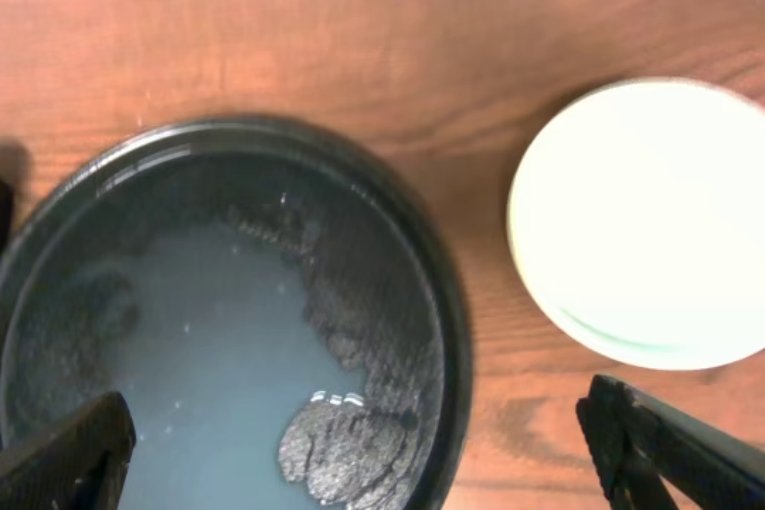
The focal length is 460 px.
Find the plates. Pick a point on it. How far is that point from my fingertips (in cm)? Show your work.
Where the fingertips would meet: pixel (343, 422), depth ≈ 9.5 cm
Plates: pixel (662, 213), depth ≈ 31.5 cm
Forward = object depth - fingertip depth = 31.5 - 9.5 = 22.0 cm
Right of the fingertips ≈ 22.0 cm
Down from the fingertips ≈ -6.2 cm
Distance = √(forward² + right² + down²) = √(22.0² + 22.0² + (-6.2)²) = 31.7 cm
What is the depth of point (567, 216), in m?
0.32
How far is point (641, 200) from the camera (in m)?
0.32
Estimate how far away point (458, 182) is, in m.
0.34
